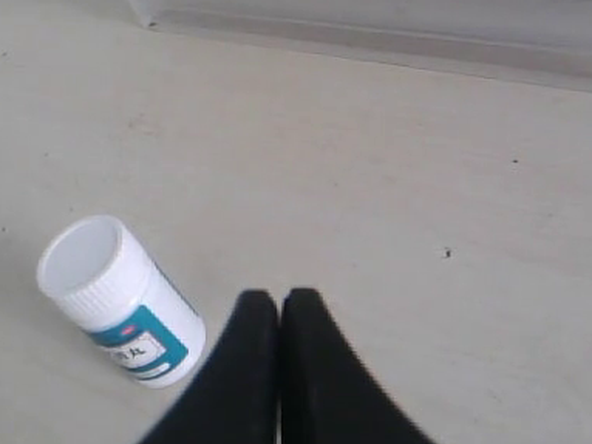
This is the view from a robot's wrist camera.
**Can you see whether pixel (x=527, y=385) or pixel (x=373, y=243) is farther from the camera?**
Pixel (x=373, y=243).

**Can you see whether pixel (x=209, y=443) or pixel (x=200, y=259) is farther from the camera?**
Pixel (x=200, y=259).

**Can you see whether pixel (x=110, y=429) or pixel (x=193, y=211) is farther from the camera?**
Pixel (x=193, y=211).

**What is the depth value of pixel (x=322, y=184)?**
About 0.36 meters.

